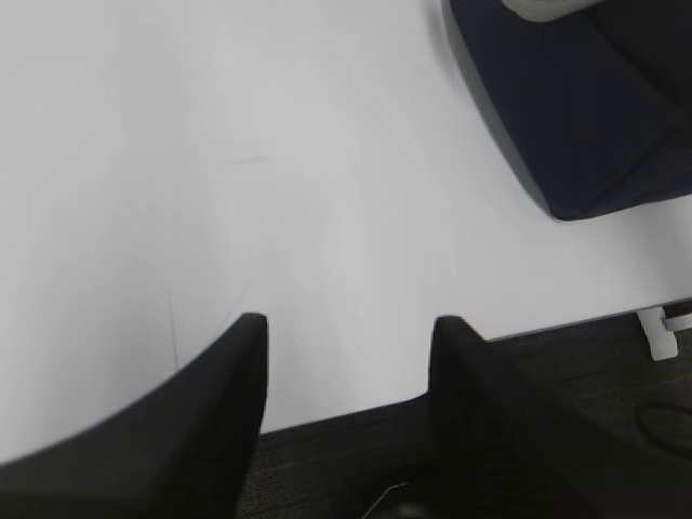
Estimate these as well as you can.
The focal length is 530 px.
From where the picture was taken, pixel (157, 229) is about 36.9 cm away.
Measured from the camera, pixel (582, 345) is 111.9 cm away.
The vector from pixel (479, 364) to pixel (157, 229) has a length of 31.6 cm.
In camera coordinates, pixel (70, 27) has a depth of 43.1 cm.
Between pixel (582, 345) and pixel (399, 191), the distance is 89.3 cm.
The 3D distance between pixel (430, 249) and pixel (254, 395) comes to 28.3 cm.
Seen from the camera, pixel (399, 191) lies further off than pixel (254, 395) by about 28.7 cm.
